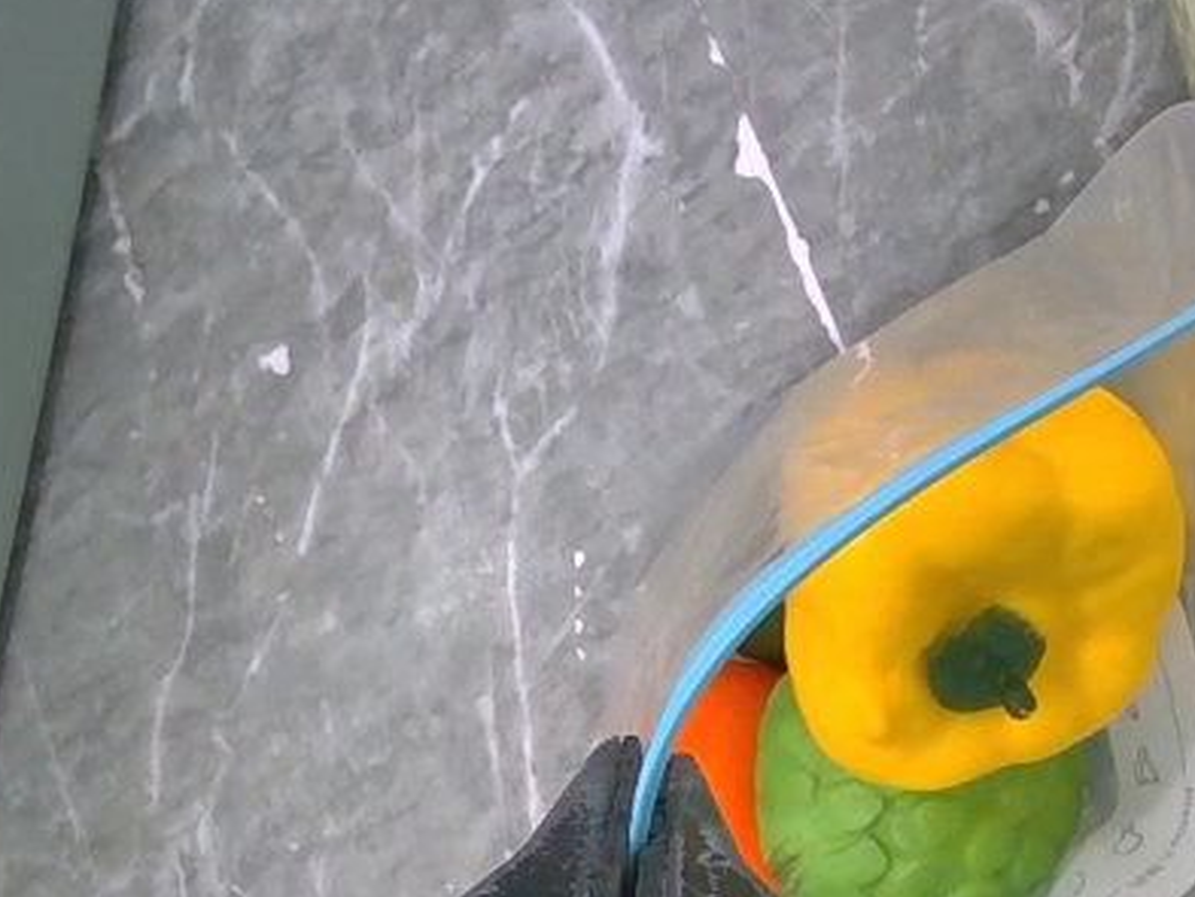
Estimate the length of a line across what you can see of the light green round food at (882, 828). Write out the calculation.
Actual span ≈ 6.2 cm
Edges: (757, 800), (1054, 867)
Apparent span = sqrt((1054 - 757)^2 + (867 - 800)^2) = 304 px
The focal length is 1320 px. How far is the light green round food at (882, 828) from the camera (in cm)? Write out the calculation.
Distance = focal length * actual span / apparent span = 1320 * 6.2 / 304 = 26.9 cm
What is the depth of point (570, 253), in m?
0.424
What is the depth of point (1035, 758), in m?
0.236
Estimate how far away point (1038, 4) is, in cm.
38.5
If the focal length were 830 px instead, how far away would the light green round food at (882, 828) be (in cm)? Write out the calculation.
Distance = focal length * actual span / apparent span = 830 * 6.2 / 304 = 16.9 cm
